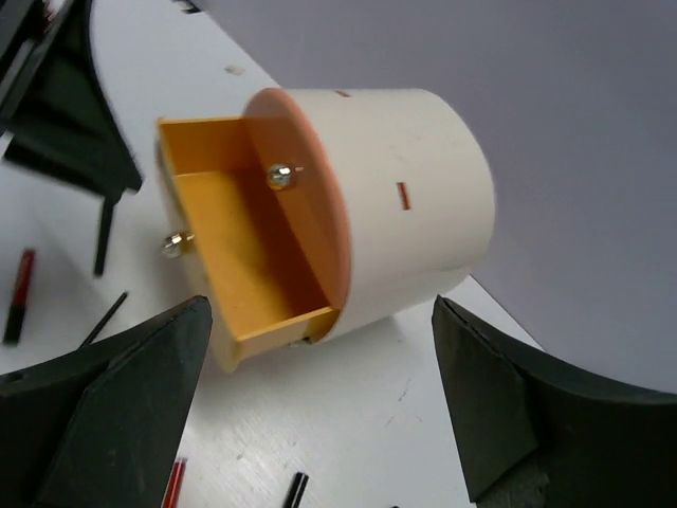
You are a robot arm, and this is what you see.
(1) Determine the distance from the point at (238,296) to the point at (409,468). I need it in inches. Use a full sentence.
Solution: distance from the point at (238,296) to the point at (409,468) is roughly 10.7in
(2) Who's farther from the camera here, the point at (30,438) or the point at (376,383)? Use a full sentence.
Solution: From the camera's viewpoint, the farther of the point at (30,438) and the point at (376,383) is the point at (376,383).
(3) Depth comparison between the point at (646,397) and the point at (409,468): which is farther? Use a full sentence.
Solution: Between the point at (646,397) and the point at (409,468), the one lying at greater depth is the point at (409,468).
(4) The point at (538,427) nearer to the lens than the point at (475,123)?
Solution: yes
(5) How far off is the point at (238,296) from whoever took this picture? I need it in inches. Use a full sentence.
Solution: The estimated depth of the point at (238,296) from the camera is 14.7in.
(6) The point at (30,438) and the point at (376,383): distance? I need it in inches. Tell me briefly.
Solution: The point at (30,438) and the point at (376,383) are 17.9in apart.
